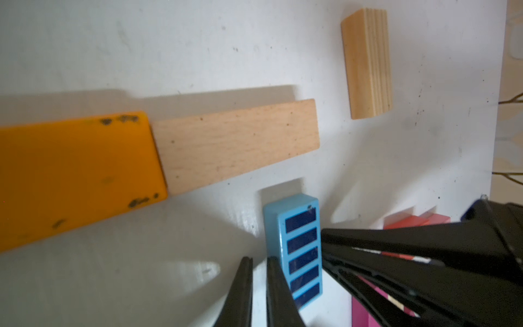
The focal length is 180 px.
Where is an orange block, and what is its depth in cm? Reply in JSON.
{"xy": [79, 175], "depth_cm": 5.2}
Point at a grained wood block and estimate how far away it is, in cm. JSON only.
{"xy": [366, 62], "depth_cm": 11.0}
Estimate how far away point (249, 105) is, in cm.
8.8
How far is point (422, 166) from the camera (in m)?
0.192
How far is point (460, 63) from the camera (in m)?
0.224
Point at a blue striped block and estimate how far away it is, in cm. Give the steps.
Location: (300, 248)
Endpoints: (267, 255), (321, 250)
Size in the image = √((321 − 267)² + (255 − 250)²) = 54 px
Actual size ≈ 3.0 cm
Distance from the camera = focal length × actual size ÷ size in the image = 180 × 3.0 ÷ 54 = 10.0 cm
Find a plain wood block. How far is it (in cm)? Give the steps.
Location: (237, 144)
Endpoints: (160, 159), (318, 128)
Size in the image = √((318 − 160)² + (159 − 128)²) = 161 px
Actual size ≈ 7.2 cm
Distance from the camera = focal length × actual size ÷ size in the image = 180 × 7.2 ÷ 161 = 8.0 cm
